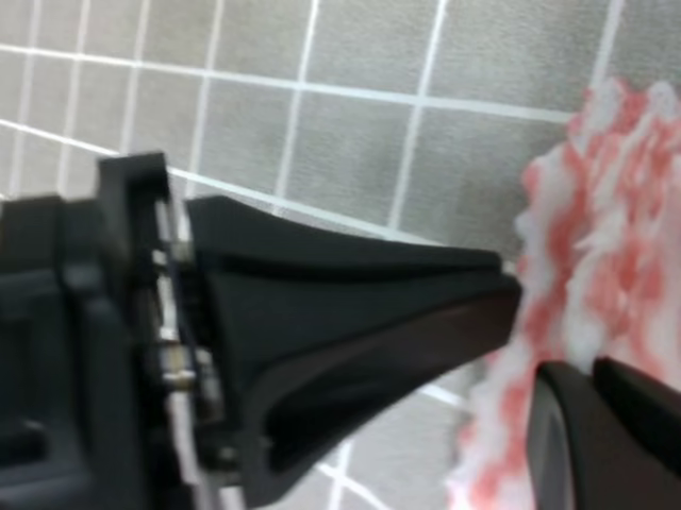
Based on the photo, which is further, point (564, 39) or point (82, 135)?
point (82, 135)

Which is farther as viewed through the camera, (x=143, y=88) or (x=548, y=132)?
(x=143, y=88)

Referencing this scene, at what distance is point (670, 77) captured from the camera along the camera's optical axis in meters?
0.14

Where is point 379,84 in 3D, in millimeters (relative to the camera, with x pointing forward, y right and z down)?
(189, 15, -55)

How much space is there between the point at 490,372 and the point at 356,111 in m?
0.09

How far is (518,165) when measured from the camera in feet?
0.53

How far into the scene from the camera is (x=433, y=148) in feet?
0.58

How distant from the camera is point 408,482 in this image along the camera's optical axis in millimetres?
181

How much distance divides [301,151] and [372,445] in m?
0.10

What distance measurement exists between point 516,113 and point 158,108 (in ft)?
0.51

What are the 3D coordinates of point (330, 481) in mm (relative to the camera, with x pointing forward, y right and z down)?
(199, 0, 64)

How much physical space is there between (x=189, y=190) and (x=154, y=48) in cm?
6.4

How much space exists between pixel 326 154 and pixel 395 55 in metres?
0.04

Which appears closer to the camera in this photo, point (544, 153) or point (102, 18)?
point (544, 153)

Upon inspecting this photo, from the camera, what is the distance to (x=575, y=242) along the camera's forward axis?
0.494 feet

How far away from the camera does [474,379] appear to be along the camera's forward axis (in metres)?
0.17

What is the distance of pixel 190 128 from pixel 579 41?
147 millimetres

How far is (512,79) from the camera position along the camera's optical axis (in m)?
0.16

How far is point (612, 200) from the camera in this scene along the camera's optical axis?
0.14m

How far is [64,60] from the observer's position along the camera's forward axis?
0.31 metres

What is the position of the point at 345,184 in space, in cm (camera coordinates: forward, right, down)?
(19.7, 0.5, -2.7)
